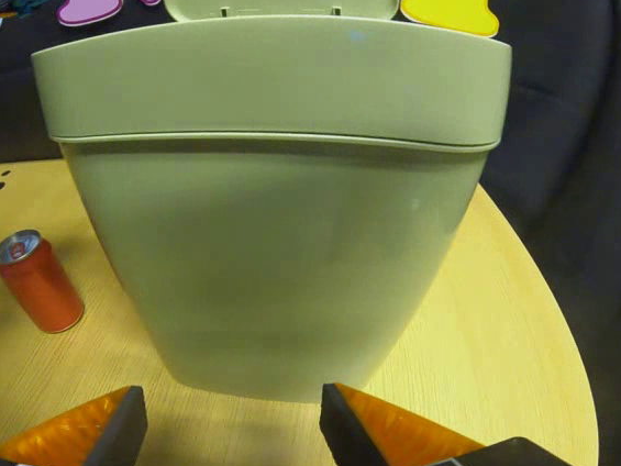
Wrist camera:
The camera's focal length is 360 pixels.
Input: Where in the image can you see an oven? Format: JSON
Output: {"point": null}
Input: Distance of point 475,241 from the lens in metres? Roughly is fine. Format: JSON
Output: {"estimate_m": 0.44}
Input: need distance point 358,95 to point 307,341
(Unit: metres) Roughly is fine. Format: JSON
Output: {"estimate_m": 0.15}
